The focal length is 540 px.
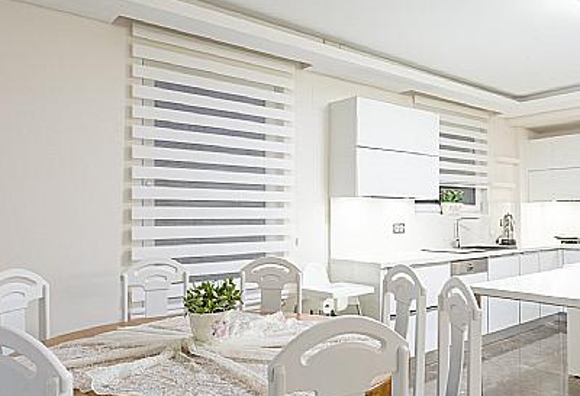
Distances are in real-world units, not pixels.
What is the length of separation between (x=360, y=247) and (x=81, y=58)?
2.58 meters

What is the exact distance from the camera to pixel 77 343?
7.02ft

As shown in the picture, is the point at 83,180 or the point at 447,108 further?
the point at 447,108

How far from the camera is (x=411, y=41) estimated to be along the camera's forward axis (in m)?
4.10

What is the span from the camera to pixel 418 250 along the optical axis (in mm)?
5215

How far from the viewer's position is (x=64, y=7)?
10.6 feet

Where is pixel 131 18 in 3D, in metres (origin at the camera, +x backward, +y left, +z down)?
(-3.36, 0.91, -1.04)

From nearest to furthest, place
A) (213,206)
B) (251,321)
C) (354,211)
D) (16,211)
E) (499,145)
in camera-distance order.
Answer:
(251,321)
(16,211)
(213,206)
(354,211)
(499,145)

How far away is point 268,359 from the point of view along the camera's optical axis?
5.91 ft

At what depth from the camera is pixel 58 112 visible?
3.27 meters

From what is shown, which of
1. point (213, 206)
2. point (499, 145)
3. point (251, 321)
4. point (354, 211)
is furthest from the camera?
point (499, 145)

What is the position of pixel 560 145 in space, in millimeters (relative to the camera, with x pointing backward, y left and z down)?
(-6044, -3156, -611)

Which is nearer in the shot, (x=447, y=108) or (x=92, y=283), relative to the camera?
(x=92, y=283)

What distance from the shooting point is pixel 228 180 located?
12.6 feet

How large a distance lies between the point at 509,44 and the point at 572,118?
230cm

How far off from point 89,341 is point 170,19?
2009 millimetres

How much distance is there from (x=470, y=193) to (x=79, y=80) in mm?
4028

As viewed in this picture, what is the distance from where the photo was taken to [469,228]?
5.77m

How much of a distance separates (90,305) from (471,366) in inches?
93.2

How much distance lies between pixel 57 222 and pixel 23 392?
2257mm

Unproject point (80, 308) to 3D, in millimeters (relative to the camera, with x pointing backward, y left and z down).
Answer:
(-3267, 1205, 648)

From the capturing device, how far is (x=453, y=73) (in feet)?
16.0

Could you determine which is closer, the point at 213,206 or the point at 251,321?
the point at 251,321
